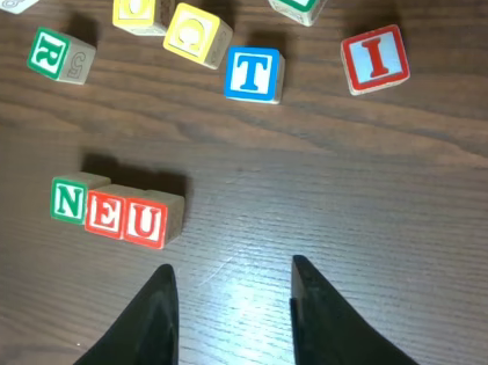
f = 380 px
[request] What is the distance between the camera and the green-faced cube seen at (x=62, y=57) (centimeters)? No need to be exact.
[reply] 26 centimeters.
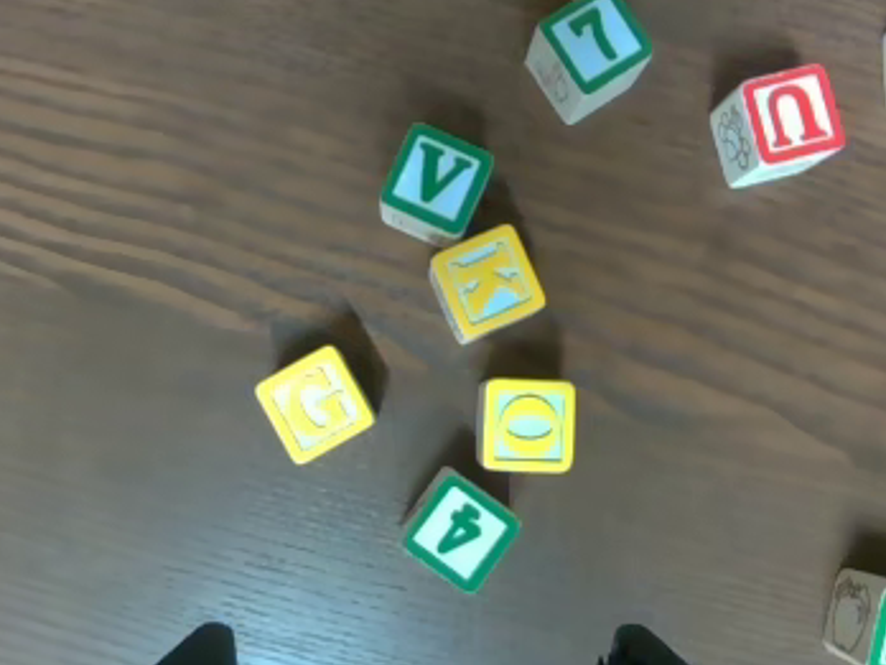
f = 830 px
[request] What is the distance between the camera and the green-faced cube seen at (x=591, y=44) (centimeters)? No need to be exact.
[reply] 28 centimeters.
